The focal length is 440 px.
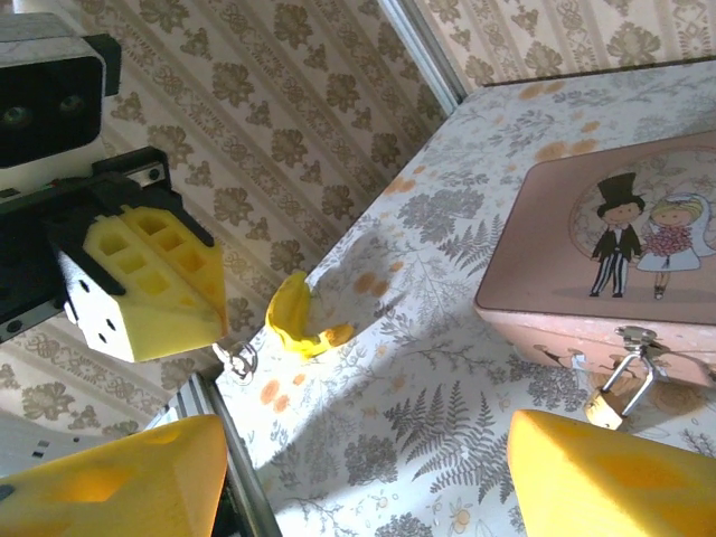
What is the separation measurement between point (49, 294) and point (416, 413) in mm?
341

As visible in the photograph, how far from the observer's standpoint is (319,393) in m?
0.55

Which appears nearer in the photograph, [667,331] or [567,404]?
[667,331]

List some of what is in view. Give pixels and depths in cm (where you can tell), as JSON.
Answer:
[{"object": "key", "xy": [237, 358]}, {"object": "pink box", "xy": [559, 264], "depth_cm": 33.8}, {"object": "padlock", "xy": [609, 405], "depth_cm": 30.9}]

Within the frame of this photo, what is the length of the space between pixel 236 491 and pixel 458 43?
0.79 metres

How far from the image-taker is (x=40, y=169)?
0.18 m

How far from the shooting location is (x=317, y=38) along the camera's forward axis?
73.9 cm

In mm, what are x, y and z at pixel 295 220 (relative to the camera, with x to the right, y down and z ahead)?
(-120, -87, 806)

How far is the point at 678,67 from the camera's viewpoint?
1.709ft

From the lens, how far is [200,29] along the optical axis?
653 millimetres

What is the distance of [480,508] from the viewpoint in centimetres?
34.3

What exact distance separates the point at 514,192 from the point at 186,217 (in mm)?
465

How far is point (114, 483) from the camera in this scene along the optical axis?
7.2 centimetres

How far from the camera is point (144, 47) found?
0.62m

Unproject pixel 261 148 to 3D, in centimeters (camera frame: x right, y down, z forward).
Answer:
(-17.0, -20.4, 74.2)

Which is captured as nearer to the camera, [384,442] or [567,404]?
[567,404]

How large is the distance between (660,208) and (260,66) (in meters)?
0.62

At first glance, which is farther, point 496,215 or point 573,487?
point 496,215
